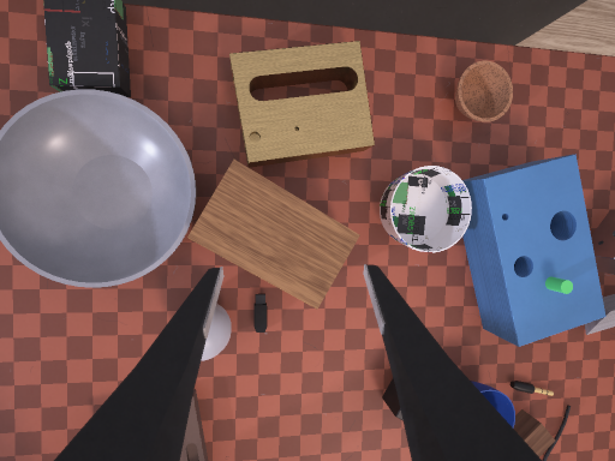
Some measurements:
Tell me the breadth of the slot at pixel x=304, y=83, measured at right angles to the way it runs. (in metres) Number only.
0.023
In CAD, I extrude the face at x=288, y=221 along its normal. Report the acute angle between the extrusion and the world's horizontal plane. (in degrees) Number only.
90
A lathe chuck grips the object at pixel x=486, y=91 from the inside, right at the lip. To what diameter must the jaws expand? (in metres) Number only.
0.056
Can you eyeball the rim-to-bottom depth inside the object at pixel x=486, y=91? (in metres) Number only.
0.025
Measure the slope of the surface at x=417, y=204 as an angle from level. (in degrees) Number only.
0
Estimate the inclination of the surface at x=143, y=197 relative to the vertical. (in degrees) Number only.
90
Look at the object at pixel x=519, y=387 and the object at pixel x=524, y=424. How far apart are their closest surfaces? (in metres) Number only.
0.023
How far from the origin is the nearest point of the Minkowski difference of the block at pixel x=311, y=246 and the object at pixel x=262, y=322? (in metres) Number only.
0.022
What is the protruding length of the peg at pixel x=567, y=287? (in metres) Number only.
0.019
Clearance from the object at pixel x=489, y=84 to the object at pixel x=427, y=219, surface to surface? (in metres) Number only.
0.066
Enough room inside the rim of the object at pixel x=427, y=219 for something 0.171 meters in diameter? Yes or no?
No
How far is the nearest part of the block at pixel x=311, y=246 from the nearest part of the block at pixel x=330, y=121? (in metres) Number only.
0.007
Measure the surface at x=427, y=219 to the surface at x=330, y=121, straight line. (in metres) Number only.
0.156
